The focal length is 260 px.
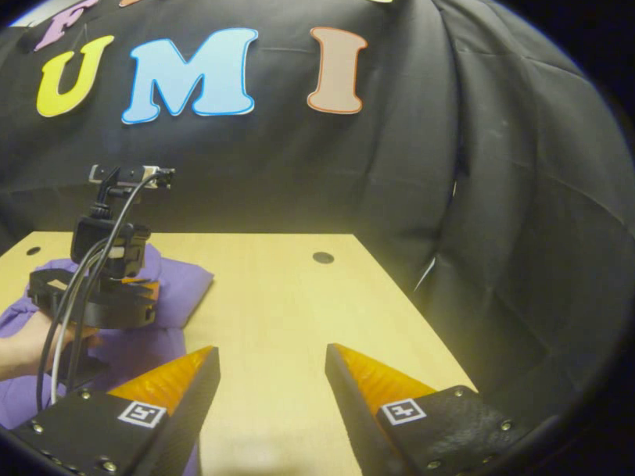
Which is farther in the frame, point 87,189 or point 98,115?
point 87,189

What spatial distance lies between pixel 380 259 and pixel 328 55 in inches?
26.51

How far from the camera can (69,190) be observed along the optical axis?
44.6cm

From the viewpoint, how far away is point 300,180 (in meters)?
0.640

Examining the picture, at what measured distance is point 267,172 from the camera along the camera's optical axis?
1.980 feet

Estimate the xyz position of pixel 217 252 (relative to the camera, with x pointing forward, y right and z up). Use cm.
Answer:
(55.4, -23.2, -3.8)

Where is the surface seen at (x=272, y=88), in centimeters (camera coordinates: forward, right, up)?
(49.2, -8.8, 40.2)

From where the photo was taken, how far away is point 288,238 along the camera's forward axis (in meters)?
0.676

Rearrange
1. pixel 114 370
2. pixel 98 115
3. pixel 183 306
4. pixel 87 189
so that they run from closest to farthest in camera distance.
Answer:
pixel 114 370, pixel 183 306, pixel 98 115, pixel 87 189

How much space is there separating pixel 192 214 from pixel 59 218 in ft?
1.592

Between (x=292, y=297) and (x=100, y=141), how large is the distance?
663 millimetres

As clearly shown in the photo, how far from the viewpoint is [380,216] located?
718 millimetres

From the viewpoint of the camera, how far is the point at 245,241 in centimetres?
63.0

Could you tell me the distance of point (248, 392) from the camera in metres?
0.242

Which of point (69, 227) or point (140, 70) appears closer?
point (140, 70)

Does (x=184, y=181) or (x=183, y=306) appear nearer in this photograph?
(x=183, y=306)

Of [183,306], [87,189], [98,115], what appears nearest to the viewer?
[183,306]

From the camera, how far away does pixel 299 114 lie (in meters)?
0.547

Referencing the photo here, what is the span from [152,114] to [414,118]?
0.683m

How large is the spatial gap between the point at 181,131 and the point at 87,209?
0.390 meters

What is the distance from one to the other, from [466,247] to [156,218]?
0.857m

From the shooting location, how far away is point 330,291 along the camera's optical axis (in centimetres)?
47.1

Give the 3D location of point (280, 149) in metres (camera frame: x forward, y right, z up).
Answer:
(0.582, -0.085, 0.249)
